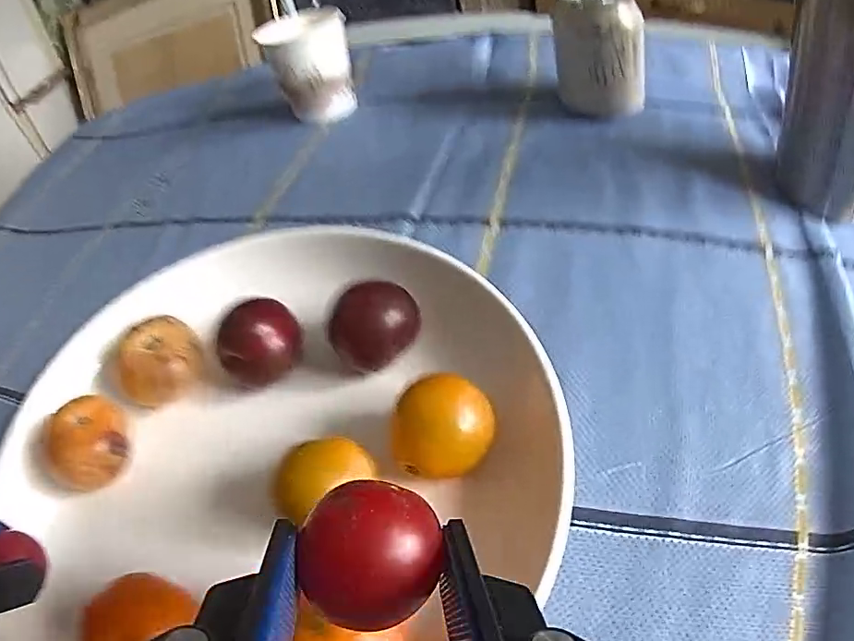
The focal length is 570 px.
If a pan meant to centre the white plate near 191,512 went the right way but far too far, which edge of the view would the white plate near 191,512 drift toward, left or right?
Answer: right
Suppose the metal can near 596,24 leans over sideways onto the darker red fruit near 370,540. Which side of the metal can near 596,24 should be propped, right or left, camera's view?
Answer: left
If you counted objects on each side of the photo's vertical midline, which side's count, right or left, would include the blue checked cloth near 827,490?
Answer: right
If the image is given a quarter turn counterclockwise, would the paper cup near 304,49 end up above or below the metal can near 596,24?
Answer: below
